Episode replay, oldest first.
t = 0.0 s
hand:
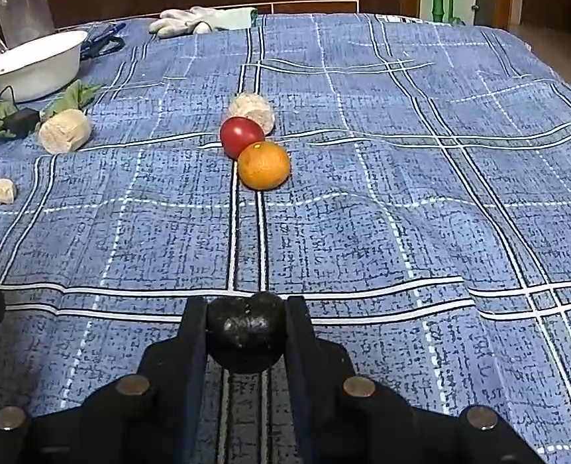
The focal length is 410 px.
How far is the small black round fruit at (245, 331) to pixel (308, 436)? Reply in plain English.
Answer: Going straight from the small black round fruit at (245, 331) to pixel (308, 436) covers 4.4 cm.
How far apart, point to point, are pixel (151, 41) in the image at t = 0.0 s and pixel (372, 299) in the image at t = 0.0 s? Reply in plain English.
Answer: The distance separating pixel (151, 41) in the image at t = 0.0 s and pixel (372, 299) in the image at t = 0.0 s is roughly 52.5 cm.
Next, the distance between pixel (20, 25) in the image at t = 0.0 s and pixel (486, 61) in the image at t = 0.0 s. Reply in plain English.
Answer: In the real scene, pixel (20, 25) in the image at t = 0.0 s and pixel (486, 61) in the image at t = 0.0 s are separated by 62.2 cm, point to point.
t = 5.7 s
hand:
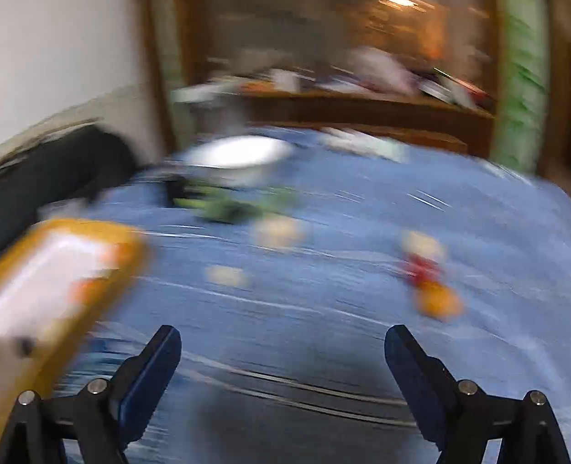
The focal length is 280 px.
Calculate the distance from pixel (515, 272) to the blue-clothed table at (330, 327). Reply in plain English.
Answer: The estimated distance from the blue-clothed table at (330, 327) to pixel (515, 272) is 22.9 cm.
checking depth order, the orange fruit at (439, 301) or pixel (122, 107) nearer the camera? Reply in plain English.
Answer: Of the orange fruit at (439, 301) and pixel (122, 107), the one in front from the camera's view is the orange fruit at (439, 301).
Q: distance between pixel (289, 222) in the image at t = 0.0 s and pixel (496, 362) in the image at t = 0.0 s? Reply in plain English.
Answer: Between pixel (289, 222) in the image at t = 0.0 s and pixel (496, 362) in the image at t = 0.0 s, the distance is 13.4 cm.
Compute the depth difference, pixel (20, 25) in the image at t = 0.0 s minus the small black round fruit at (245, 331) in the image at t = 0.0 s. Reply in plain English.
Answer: The range offset of pixel (20, 25) in the image at t = 0.0 s beyond the small black round fruit at (245, 331) in the image at t = 0.0 s is 32.9 cm.
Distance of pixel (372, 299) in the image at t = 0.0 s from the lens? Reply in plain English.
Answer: The z-distance from the camera to pixel (372, 299) in the image at t = 0.0 s is 18.8 cm.
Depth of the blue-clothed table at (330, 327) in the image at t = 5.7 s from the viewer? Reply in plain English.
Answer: The picture puts the blue-clothed table at (330, 327) in the image at t = 5.7 s at a depth of 21.5 cm.
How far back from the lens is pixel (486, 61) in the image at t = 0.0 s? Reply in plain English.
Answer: The picture puts pixel (486, 61) in the image at t = 0.0 s at a depth of 40.4 cm.
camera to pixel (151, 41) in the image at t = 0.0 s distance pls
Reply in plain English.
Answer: The camera depth at pixel (151, 41) in the image at t = 0.0 s is 53.6 cm.
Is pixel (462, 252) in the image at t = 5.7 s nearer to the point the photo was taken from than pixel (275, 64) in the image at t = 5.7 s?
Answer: yes
